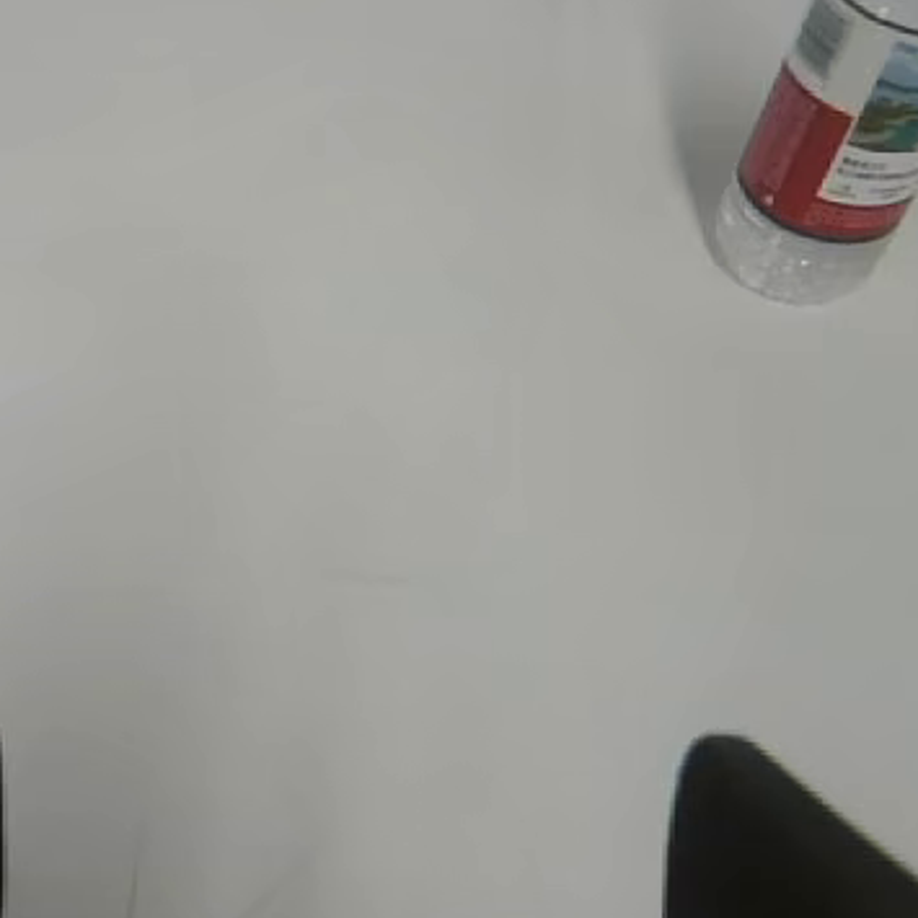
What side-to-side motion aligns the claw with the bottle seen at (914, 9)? My estimate is 17.8 centimeters right.
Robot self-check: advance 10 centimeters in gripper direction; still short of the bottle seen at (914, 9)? Yep.
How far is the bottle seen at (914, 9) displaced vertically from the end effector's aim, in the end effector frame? The bottle seen at (914, 9) is 6.1 centimeters up.
